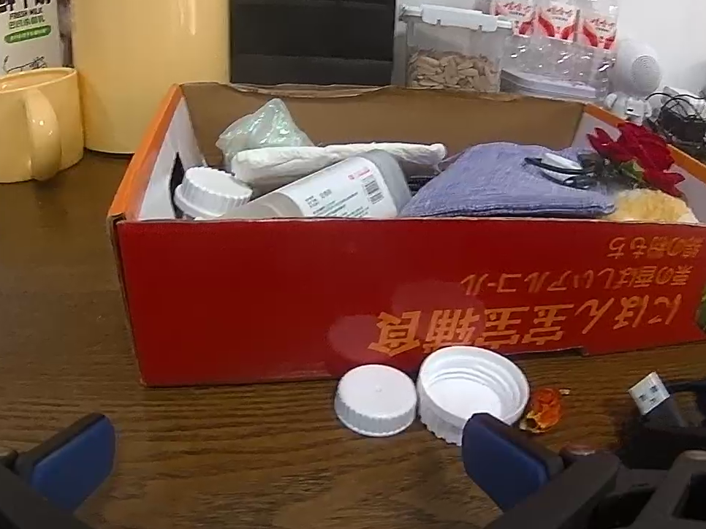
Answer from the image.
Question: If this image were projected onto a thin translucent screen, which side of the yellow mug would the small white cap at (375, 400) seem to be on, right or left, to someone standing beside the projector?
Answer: right

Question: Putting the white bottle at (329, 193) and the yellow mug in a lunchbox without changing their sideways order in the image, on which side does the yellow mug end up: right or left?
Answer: left

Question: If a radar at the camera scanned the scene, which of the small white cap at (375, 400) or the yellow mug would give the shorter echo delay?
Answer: the small white cap

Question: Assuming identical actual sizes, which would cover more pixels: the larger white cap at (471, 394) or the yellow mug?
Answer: the larger white cap

